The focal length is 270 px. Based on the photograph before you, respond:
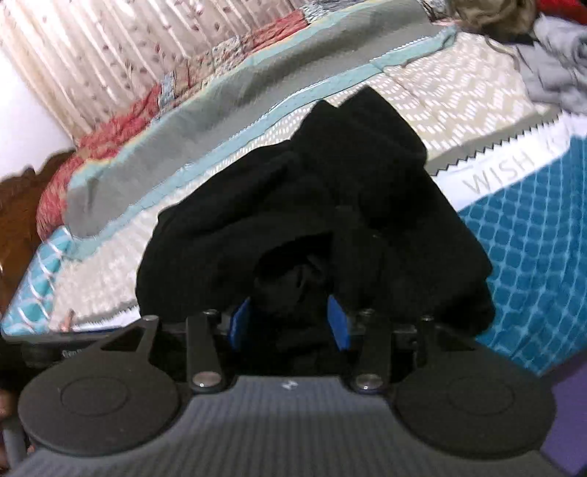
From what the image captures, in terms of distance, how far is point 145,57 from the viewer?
98.5 cm

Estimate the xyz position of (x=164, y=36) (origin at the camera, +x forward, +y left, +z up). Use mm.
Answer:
(931, 610, 967)

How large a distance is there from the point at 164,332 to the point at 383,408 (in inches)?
2.74

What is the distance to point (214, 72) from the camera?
0.851 meters

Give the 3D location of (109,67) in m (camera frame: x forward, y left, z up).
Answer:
(0.965, 0.939, 0.885)

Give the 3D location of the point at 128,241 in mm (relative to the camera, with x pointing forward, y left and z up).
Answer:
(539, 367, -3)

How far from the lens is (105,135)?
3.222ft

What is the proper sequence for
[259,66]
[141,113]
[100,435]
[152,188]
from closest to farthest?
[100,435], [259,66], [152,188], [141,113]

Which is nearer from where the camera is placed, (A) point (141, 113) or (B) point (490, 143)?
(B) point (490, 143)

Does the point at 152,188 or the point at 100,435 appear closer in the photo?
the point at 100,435

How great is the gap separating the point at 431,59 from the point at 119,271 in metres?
0.693

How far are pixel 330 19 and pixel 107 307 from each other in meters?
0.789

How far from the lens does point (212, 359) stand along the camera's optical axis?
0.064 m

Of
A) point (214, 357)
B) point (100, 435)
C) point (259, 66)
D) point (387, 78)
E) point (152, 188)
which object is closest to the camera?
point (100, 435)

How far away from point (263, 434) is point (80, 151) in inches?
57.26

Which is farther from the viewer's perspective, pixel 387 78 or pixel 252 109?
pixel 252 109

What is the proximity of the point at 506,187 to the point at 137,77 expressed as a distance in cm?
151.4

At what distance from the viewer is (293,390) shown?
55 millimetres

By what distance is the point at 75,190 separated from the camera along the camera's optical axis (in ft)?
2.531

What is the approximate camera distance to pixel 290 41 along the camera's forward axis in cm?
54.2

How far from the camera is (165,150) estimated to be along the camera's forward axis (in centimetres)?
68.2

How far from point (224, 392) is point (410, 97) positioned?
0.381m

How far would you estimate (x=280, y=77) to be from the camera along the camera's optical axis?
549 millimetres
